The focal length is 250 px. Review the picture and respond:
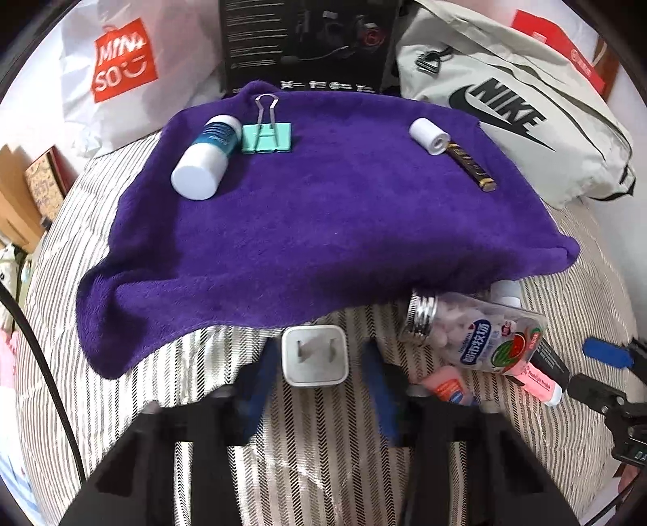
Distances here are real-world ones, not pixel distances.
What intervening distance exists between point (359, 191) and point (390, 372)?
0.437 feet

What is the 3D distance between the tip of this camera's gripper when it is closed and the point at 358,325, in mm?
24

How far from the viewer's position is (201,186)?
15.2 cm

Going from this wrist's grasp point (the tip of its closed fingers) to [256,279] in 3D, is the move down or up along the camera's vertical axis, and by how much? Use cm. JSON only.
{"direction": "up", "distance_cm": 3.5}

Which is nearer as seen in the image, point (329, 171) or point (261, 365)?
point (261, 365)

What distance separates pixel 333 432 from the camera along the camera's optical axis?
109mm

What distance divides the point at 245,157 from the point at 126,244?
12.4cm

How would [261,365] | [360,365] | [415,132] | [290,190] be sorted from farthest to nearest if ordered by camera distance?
[415,132]
[290,190]
[360,365]
[261,365]

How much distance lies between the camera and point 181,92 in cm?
19.6

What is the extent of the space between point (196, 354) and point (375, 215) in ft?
0.475

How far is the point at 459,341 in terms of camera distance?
105 mm

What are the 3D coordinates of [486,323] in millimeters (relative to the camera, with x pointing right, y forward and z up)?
(80, 99, -21)

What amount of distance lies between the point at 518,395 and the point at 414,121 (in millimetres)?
278

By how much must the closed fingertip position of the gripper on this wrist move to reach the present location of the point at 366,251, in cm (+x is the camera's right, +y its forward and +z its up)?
(2.9, 2.1, 5.3)

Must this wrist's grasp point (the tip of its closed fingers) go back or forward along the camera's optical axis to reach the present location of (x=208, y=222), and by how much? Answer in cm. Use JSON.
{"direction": "forward", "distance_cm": 2.6}

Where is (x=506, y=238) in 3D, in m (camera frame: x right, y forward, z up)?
(0.160, 0.168, 0.036)

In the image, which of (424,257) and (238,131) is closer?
(424,257)

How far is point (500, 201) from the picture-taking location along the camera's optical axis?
189 mm

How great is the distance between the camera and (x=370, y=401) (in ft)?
0.385

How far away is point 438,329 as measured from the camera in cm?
10.8

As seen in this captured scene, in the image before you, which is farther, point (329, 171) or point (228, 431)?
point (329, 171)

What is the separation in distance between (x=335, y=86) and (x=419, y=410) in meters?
0.356

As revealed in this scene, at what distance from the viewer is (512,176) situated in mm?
175

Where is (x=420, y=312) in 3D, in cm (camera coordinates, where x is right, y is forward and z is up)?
(4.8, 11.1, -1.5)

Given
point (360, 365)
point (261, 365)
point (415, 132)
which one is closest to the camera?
point (261, 365)

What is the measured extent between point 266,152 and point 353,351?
0.173m

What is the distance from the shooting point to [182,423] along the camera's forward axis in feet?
0.208
